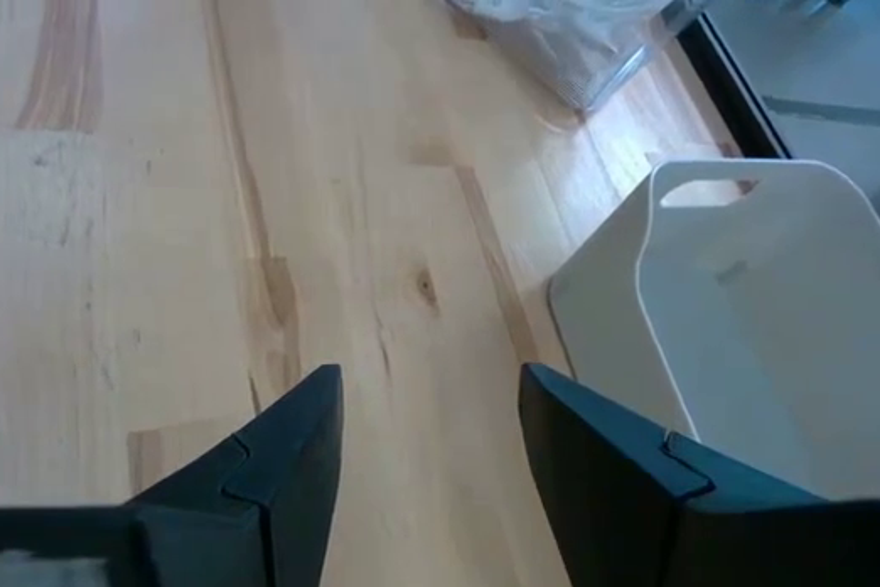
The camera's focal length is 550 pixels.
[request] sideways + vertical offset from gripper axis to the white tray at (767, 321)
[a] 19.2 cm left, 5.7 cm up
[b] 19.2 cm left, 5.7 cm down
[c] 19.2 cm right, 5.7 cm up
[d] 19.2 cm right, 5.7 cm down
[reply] d
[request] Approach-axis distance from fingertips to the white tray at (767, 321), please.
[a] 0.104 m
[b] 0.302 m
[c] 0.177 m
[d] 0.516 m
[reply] c
